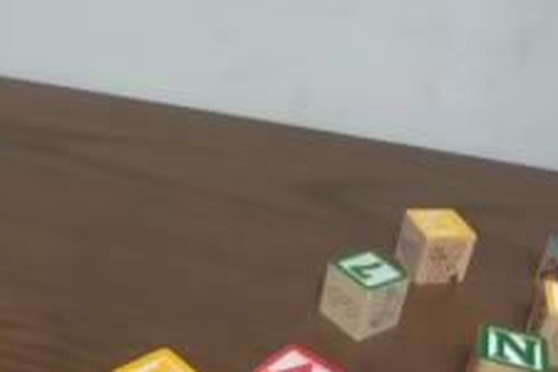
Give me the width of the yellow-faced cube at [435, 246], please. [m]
Around 0.041 meters.
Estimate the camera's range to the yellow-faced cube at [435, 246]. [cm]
Around 43.3 centimeters.
